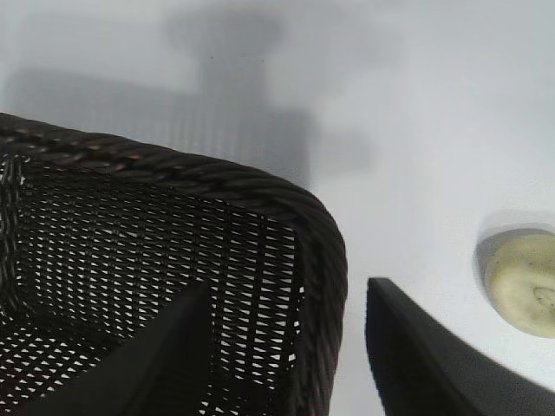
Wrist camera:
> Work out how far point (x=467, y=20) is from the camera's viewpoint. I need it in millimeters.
308 mm
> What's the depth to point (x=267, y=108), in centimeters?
35.2 cm
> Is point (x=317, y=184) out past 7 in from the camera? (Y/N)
Y
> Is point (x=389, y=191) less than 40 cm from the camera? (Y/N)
Y
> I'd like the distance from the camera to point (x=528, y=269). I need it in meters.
0.266 m
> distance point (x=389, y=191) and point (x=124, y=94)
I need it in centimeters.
24.4 cm
